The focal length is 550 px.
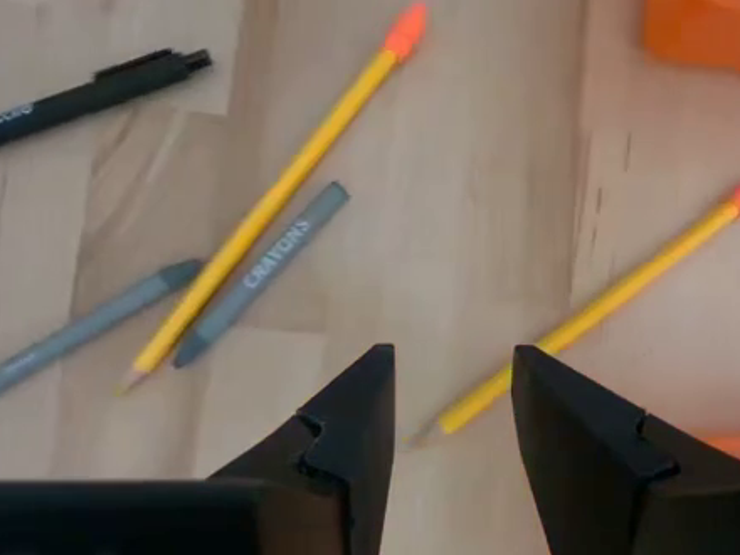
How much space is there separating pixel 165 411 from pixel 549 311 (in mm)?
147

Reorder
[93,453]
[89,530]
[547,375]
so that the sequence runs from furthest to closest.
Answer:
[93,453]
[547,375]
[89,530]

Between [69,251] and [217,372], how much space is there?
6.9cm

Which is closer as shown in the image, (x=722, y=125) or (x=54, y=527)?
(x=54, y=527)

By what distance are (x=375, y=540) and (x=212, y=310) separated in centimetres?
13.4

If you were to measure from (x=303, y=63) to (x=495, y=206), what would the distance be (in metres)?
0.09

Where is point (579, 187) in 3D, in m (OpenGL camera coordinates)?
(0.084, 0.036, -0.213)

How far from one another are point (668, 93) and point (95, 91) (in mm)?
224

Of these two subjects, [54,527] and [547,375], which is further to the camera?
[547,375]

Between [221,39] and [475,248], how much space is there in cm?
12.6

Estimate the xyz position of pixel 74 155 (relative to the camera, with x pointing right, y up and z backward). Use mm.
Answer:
(-108, 45, -208)

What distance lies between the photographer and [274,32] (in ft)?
0.70

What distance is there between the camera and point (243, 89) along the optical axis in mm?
212

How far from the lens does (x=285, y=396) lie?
204 millimetres

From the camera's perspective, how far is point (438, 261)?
0.686 feet

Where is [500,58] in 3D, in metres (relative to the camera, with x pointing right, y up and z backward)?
(0.053, 0.088, -0.216)

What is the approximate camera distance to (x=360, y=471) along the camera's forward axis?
66 millimetres

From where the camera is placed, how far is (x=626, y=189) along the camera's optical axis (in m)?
0.21

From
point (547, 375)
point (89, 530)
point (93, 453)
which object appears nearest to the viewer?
point (89, 530)

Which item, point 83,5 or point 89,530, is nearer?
point 89,530

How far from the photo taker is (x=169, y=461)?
20.1cm

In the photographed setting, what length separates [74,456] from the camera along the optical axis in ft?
0.66

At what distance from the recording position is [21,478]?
19.9 centimetres
